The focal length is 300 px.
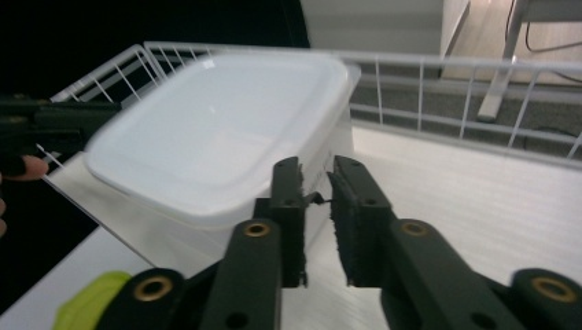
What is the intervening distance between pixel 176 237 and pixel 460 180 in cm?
17.3

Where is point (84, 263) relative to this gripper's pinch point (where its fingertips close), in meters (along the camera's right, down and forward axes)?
(-0.334, 0.149, 0.354)

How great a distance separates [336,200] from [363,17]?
1.72 metres

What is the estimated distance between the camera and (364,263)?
0.261ft

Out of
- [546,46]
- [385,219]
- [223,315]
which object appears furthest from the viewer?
[546,46]

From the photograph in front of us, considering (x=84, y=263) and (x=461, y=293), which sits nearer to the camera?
(x=461, y=293)

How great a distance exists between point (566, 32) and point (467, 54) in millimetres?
447

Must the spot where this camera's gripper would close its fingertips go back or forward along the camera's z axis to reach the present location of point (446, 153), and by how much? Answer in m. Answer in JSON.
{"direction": "forward", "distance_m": 0.067}

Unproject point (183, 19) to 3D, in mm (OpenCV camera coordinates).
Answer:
(-403, -543, 1115)

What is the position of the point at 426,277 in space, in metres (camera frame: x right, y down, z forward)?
(0.026, 0.021, 0.056)

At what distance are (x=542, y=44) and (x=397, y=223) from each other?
197.8 cm

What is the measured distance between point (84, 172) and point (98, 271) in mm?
261

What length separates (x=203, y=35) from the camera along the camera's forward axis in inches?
47.01

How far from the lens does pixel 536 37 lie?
5.044 feet

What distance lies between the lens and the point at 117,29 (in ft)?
3.17

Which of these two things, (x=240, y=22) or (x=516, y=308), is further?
(x=240, y=22)

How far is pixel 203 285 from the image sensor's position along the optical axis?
0.06 meters

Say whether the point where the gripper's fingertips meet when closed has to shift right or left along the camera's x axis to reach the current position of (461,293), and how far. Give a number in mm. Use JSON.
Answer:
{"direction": "right", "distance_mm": 21}

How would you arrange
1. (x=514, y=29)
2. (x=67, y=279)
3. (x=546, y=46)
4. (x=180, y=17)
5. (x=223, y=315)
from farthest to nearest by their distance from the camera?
(x=546, y=46)
(x=514, y=29)
(x=180, y=17)
(x=67, y=279)
(x=223, y=315)

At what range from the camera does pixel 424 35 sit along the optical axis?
148.2cm

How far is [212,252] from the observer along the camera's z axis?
178mm

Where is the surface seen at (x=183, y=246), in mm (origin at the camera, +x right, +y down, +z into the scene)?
(-67, 51, 185)

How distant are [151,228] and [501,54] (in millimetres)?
1899

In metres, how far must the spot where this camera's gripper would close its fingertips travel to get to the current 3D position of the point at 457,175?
0.10

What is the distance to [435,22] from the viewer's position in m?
1.42

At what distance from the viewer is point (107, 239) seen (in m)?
0.49

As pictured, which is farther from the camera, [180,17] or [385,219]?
[180,17]
